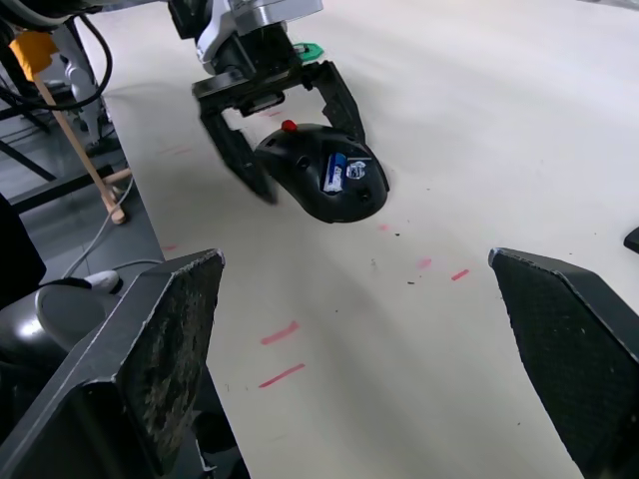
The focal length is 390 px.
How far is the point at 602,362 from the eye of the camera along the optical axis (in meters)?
0.063

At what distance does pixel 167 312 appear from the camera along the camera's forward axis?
0.068 metres

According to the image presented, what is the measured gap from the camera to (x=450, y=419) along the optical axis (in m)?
0.152

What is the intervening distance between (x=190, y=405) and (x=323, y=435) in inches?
3.75

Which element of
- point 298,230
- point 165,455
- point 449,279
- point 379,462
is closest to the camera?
point 165,455

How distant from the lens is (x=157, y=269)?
0.075 metres

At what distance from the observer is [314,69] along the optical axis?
0.922 ft

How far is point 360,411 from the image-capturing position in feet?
0.525

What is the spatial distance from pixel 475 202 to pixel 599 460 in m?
0.192

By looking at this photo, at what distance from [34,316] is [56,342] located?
0.109ft

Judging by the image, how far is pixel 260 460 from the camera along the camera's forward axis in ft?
0.496

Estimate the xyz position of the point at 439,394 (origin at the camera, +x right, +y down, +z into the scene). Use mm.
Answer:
(50, 67, 160)

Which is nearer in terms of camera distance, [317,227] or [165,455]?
[165,455]

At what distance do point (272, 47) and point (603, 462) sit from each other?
10.06 inches

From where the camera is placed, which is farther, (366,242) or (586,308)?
(366,242)

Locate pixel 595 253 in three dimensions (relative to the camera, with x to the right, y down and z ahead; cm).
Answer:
(14.5, 1.2, 20.2)

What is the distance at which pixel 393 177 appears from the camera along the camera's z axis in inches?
10.52

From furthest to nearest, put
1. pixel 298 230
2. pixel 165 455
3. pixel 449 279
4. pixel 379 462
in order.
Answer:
1. pixel 298 230
2. pixel 449 279
3. pixel 379 462
4. pixel 165 455

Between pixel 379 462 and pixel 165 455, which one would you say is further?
pixel 379 462

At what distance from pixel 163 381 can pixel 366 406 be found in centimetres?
11.6

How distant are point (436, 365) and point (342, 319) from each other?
48 mm

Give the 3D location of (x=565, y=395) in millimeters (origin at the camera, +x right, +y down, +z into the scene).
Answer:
(47, 31, 73)

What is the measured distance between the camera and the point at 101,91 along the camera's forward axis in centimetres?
42.6
